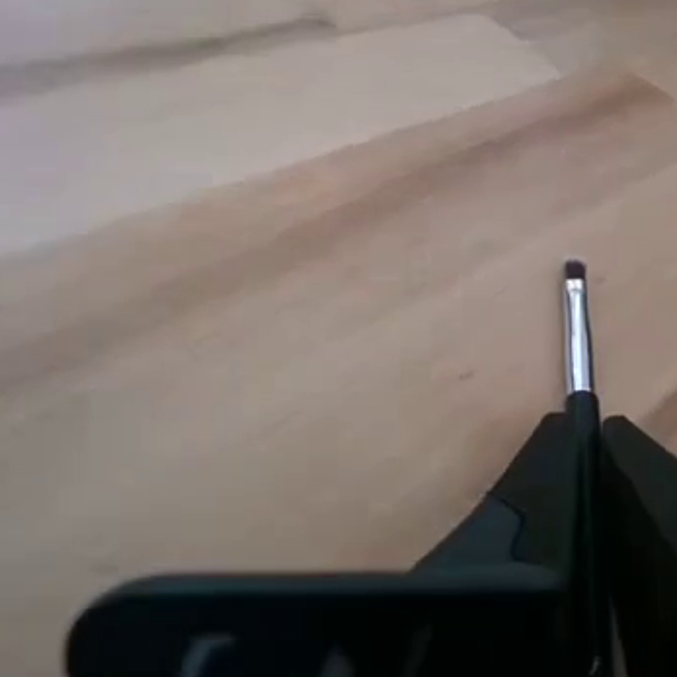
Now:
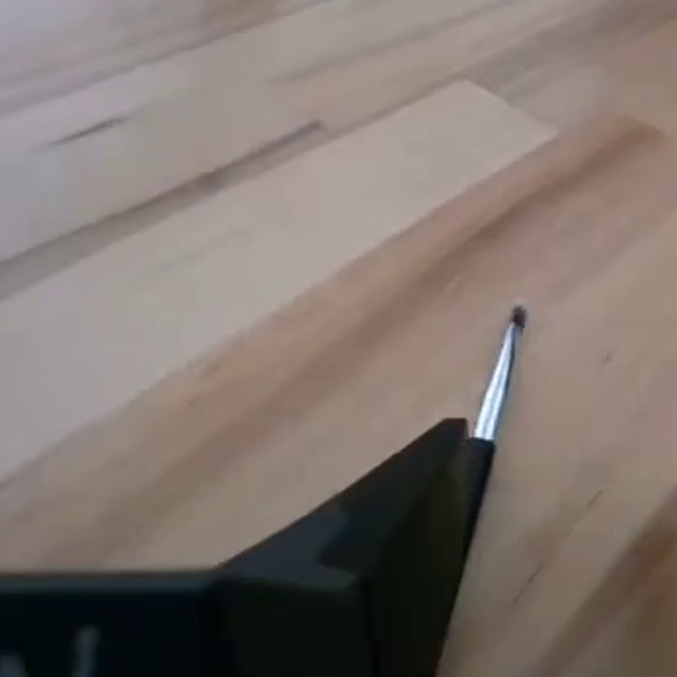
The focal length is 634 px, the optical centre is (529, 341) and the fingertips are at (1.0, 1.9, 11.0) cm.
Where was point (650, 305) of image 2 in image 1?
[645, 238]
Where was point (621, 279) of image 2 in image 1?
[618, 210]
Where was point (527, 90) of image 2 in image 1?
[538, 34]
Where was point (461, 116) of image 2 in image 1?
[470, 42]
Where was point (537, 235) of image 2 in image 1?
[542, 158]
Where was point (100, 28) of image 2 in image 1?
out of view
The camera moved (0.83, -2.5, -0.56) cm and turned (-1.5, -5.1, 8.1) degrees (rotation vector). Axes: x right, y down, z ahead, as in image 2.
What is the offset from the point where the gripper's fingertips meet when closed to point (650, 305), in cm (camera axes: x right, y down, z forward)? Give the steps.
In image 1: (645, 238)
Lens distortion: small
Corrected for the turn = (645, 238) rotated by (1.5, 5.1, -8.1) degrees = (688, 199)
Parallax in y = 199 - 305 = -106 px
Pixels from centre = 199 - 341 = -142 px
Depth = (focal length * move down - pixels from centre * move ahead) / parallax = (634 * (-2.5) - (-142) * (-0.56)) / (-106) = (-1585 - 79.52) / (-106) = -1664.52 / (-106) = 15.7 cm
Right of the camera = (x - centre x) * depth / focal length = (650 - 529) * 15.7 / 634 = 3.0 cm
Down from the camera = (y - centre y) * depth / focal length = (305 - 341) * 15.7 / 634 = -0.9 cm
From the fingertips = (right, down, depth) - fingertips = (3.0, -0.9, 15.7) - (1.0, 1.9, 11.0) = (2.0, -2.8, 4.7) cm
Between the fingers? no
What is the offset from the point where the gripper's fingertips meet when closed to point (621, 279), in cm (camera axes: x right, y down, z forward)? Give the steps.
In image 1: (618, 210)
Lens distortion: small
Corrected for the turn = (618, 210) rotated by (1.5, 5.1, -8.1) degrees = (656, 175)
Parallax in y = 175 - 279 = -104 px
Pixels from centre = 175 - 341 = -166 px
Depth = (focal length * move down - pixels from centre * move ahead) / parallax = (634 * (-2.5) - (-166) * (-0.56)) / (-104) = (-1585 - 92.96) / (-104) = -1677.96 / (-104) = 16.1 cm
Right of the camera = (x - centre x) * depth / focal length = (621 - 529) * 16.1 / 634 = 2.3 cm
Down from the camera = (y - centre y) * depth / focal length = (279 - 341) * 16.1 / 634 = -1.6 cm
From the fingertips = (right, down, depth) - fingertips = (2.3, -1.6, 16.1) - (1.0, 1.9, 11.0) = (1.3, -3.5, 5.1) cm
Between the fingers? no
